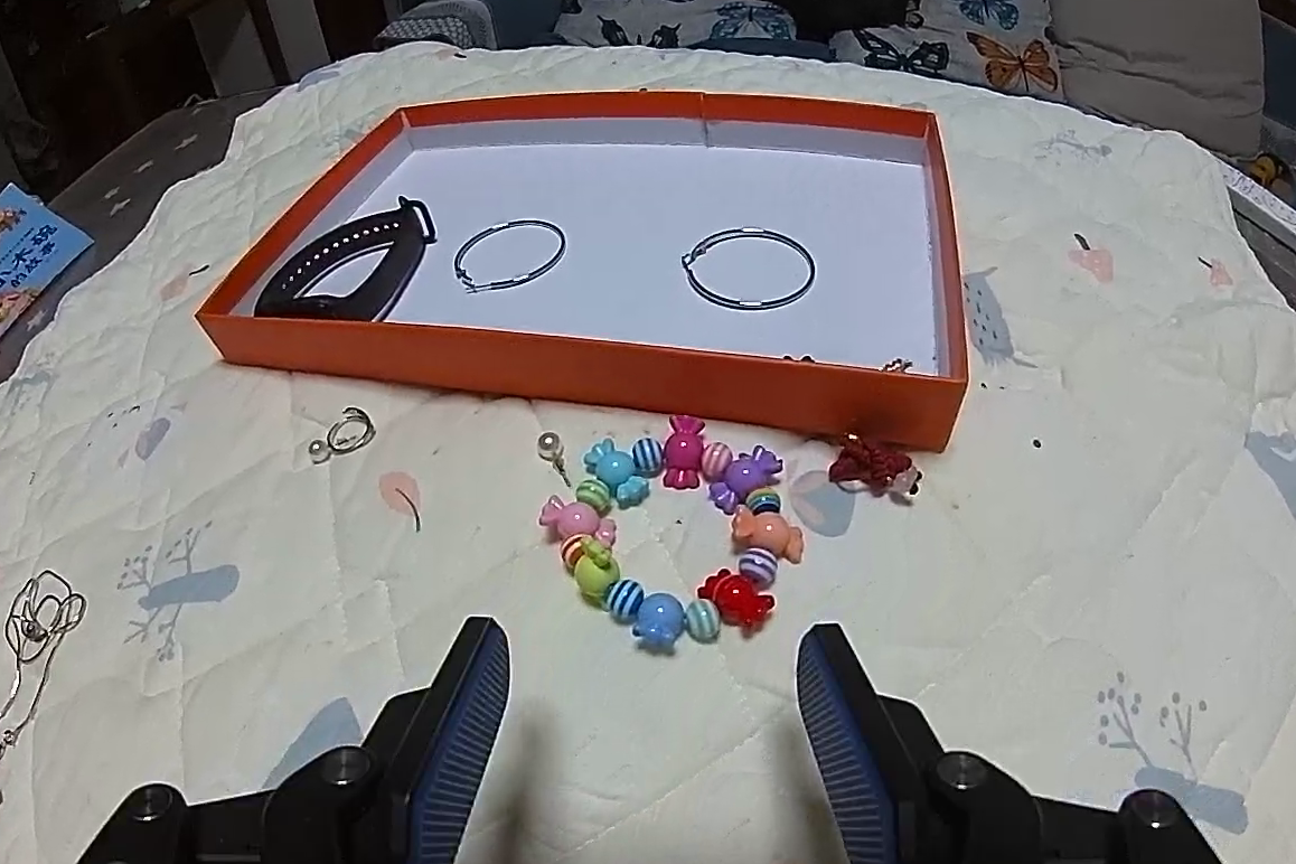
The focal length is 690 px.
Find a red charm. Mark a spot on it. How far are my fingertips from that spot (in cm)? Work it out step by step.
Where the fingertips would meet: at (653, 644), depth ~ 12.9 cm
Red charm: at (730, 590), depth ~ 14.8 cm
Ahead = object depth - fingertip depth = 14.8 - 12.9 = 1.9 cm
Right of the fingertips ~ 1.7 cm
Down from the fingertips ~ -0.7 cm
Total distance = sqrt(ahead**2 + right**2 + down**2) = sqrt(1.9**2 + 1.7**2 + (-0.7)**2) = 2.6 cm
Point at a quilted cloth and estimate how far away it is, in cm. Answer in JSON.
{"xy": [1134, 580], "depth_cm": 14.2}
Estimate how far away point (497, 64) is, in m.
0.391
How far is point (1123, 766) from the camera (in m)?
0.114
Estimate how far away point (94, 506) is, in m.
0.193
